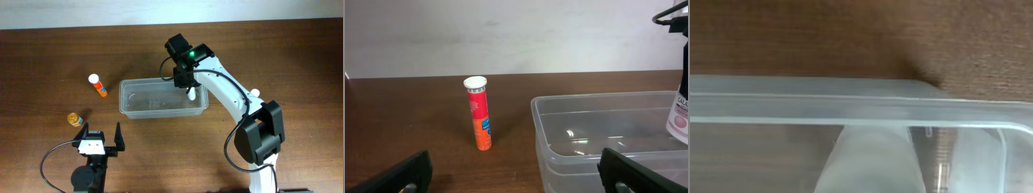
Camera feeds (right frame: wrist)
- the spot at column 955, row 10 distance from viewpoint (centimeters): 19.8
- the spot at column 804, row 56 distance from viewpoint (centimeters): 19.7
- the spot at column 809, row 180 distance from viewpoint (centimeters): 21.0
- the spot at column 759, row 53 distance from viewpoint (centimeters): 19.5
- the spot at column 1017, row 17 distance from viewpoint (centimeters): 20.1
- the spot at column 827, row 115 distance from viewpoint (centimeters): 10.7
